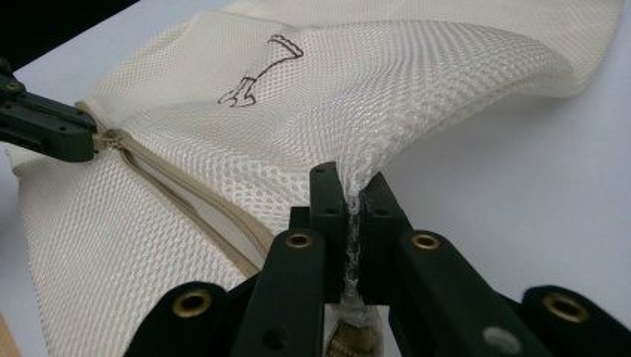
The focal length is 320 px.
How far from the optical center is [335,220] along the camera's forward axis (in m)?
0.08

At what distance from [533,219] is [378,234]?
15.6 cm

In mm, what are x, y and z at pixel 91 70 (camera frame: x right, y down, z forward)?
(-274, -132, 393)

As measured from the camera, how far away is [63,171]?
7.65 inches

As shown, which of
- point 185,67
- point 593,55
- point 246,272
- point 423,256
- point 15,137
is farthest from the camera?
point 185,67

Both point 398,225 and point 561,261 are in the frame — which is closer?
point 398,225

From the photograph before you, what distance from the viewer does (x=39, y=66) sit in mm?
428

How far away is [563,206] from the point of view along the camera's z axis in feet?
0.61

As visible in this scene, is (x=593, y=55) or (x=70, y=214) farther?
(x=593, y=55)

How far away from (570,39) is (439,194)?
17.5 cm

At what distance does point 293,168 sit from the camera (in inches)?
5.06

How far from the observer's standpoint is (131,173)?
175mm

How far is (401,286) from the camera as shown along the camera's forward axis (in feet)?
0.24

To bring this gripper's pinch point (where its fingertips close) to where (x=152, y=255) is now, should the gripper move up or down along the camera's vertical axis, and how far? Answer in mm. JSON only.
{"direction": "down", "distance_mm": 25}

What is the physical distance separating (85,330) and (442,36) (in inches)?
8.41

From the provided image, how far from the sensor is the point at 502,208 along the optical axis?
0.19 m

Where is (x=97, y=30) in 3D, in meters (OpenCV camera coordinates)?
(-0.314, -0.213, 0.463)

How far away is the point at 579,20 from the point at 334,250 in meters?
0.31

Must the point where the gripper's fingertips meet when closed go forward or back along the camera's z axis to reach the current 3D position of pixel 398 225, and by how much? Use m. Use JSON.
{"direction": "back", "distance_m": 0.036}

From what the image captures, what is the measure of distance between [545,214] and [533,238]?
1.8 cm

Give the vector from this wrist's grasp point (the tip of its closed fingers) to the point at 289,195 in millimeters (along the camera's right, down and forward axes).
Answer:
(-18, 0, 3)

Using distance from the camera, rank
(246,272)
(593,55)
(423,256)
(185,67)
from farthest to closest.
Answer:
(185,67) → (593,55) → (246,272) → (423,256)

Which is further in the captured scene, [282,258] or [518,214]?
[518,214]

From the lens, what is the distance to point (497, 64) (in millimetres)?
131

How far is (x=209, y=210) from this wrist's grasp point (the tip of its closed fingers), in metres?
0.06

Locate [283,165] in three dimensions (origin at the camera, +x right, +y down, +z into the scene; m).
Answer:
(-0.013, -0.005, 0.129)

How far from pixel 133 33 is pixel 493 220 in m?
0.48
